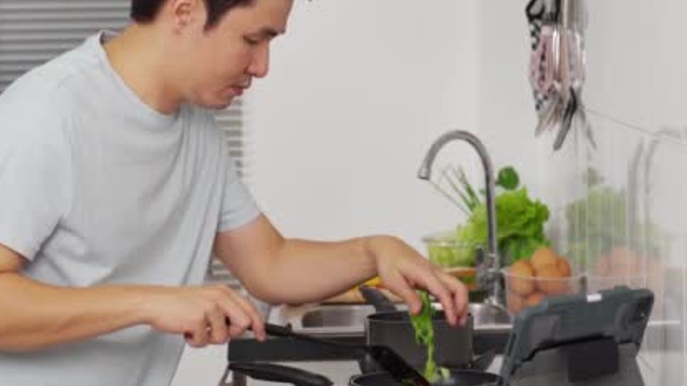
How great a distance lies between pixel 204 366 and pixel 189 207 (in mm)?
1850

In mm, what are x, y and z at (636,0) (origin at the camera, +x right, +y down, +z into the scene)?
(420, -276, 2068)

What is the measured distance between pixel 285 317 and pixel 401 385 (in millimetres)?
802

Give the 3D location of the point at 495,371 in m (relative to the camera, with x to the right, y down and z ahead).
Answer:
(0.25, 0.29, 2.33)

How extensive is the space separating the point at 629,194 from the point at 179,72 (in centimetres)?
74

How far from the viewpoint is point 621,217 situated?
2.23 meters

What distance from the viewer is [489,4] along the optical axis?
3538 mm

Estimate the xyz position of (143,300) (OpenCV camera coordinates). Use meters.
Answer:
(-0.23, 0.12, 1.63)

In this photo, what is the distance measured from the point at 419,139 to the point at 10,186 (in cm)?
218

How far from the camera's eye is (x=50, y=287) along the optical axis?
1635mm

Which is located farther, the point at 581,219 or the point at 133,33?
the point at 581,219

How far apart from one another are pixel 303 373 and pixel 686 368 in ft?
1.92

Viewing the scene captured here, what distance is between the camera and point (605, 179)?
240 cm

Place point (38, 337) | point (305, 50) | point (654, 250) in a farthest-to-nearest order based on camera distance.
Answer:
point (305, 50)
point (654, 250)
point (38, 337)

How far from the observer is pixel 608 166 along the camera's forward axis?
236 cm

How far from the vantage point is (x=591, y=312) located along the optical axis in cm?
174

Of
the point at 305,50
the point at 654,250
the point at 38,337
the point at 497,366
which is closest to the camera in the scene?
the point at 38,337

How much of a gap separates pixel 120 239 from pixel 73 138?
16 centimetres

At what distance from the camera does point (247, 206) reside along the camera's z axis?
208cm

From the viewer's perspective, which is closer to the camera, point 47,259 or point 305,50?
point 47,259

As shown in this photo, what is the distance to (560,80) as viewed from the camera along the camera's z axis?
9.10 ft

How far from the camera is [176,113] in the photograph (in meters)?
1.89

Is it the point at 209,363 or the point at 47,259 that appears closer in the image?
the point at 47,259
